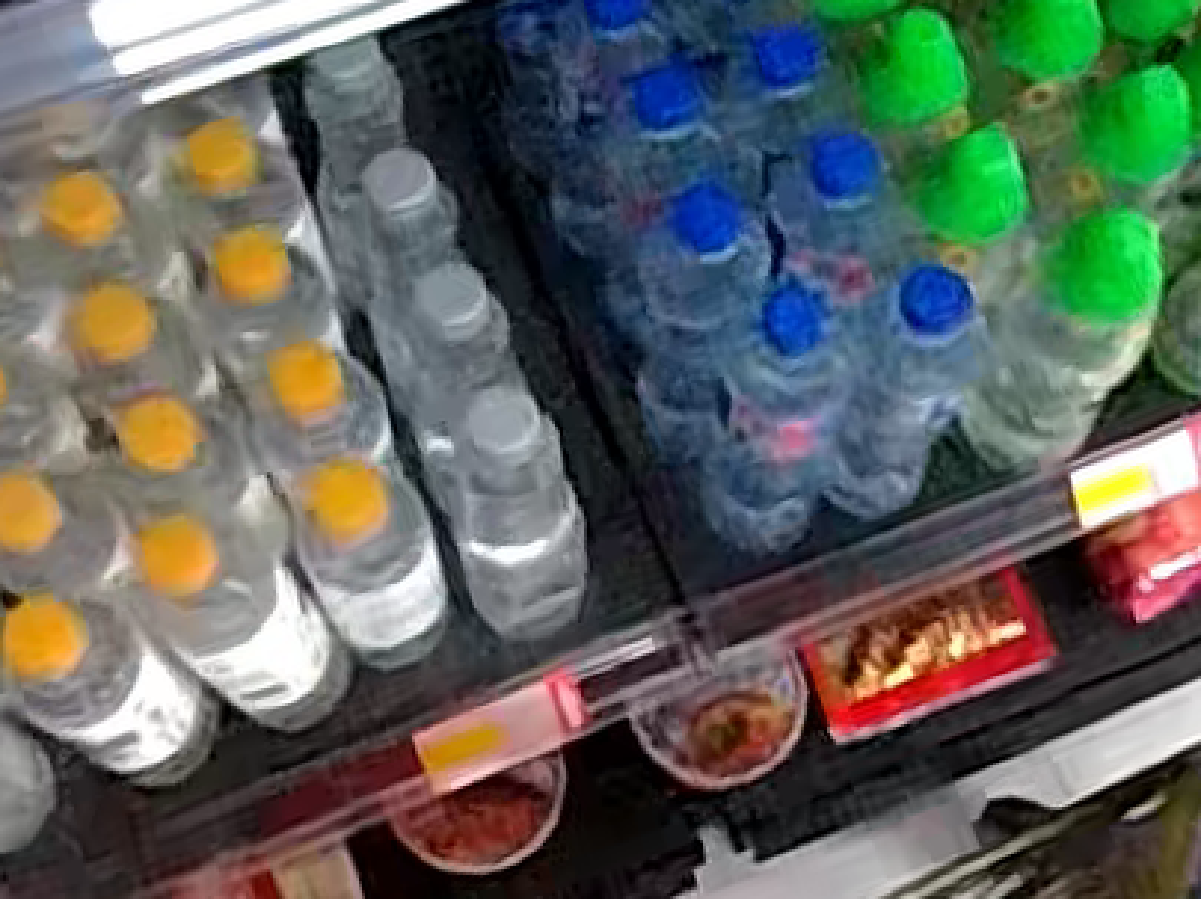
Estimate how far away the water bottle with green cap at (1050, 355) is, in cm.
92.2
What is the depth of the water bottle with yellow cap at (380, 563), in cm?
88.7
